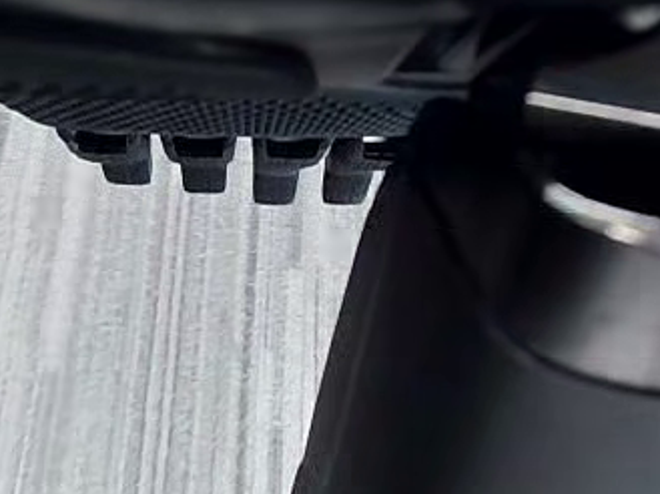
Who's closer to the camera, pixel (275,7) or pixel (257,396)?
pixel (275,7)
